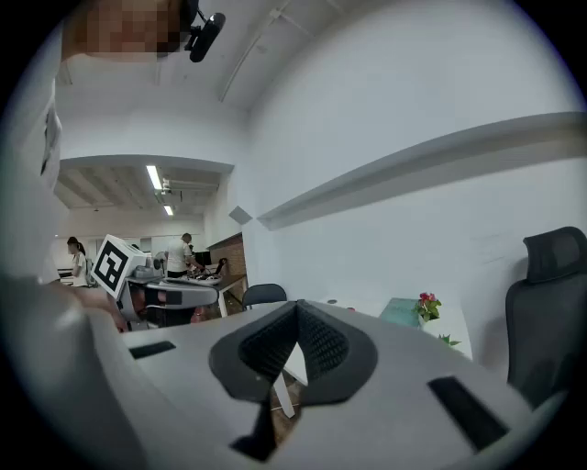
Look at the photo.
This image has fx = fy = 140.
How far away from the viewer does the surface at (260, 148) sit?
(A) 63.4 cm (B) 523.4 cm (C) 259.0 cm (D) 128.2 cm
D
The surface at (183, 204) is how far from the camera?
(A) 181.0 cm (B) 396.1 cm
B
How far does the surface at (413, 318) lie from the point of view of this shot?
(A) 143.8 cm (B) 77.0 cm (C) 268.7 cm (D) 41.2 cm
D
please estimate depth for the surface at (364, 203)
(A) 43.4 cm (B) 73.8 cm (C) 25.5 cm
B
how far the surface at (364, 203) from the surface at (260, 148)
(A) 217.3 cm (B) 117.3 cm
B
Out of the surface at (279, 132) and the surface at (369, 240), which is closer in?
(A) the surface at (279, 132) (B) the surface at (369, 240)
B
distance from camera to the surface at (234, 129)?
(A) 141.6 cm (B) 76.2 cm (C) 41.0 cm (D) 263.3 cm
A
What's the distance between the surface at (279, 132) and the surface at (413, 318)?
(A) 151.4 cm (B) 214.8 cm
A
